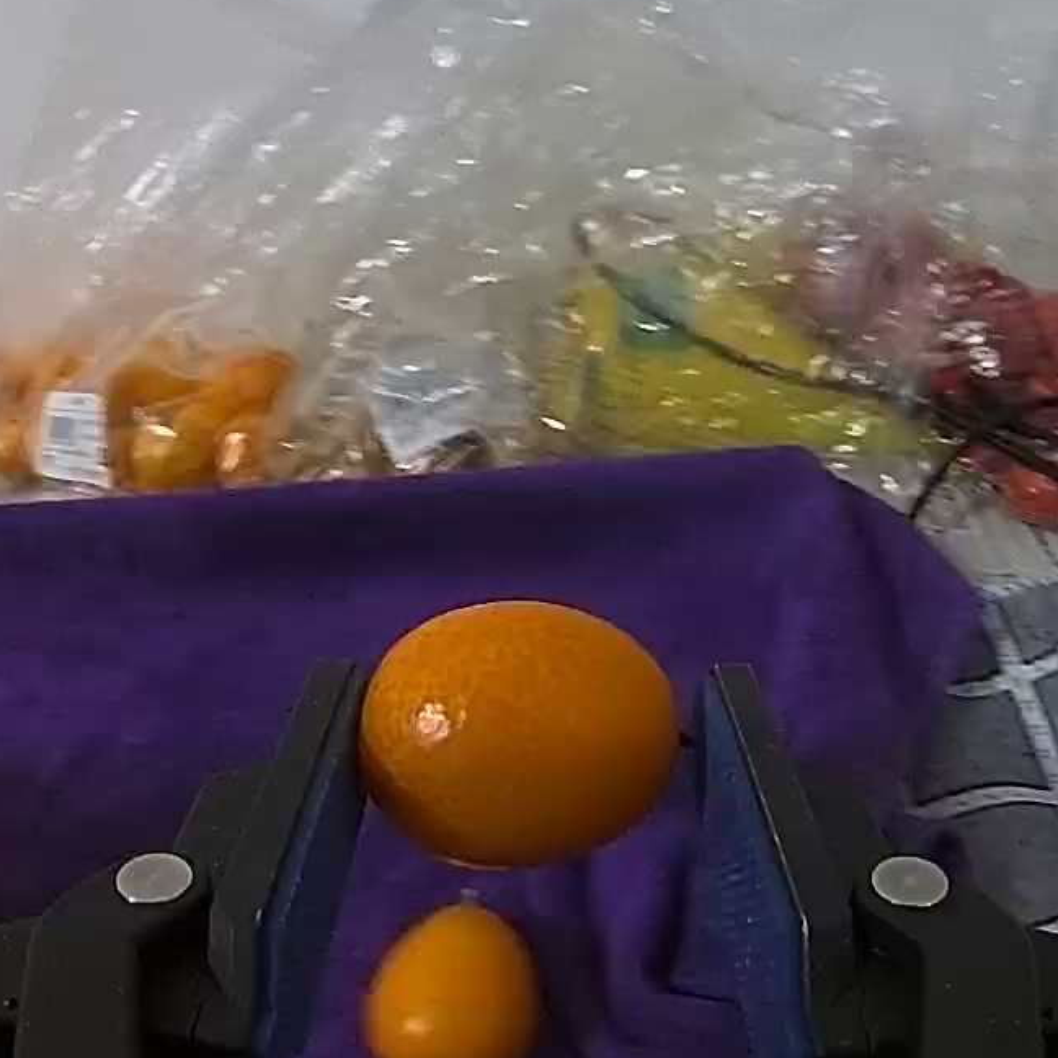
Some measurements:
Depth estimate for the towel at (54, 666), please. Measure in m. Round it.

0.30 m.

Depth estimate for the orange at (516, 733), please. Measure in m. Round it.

0.10 m.

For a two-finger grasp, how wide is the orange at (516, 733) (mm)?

35 mm.

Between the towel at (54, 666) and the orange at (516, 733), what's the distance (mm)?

257 mm.

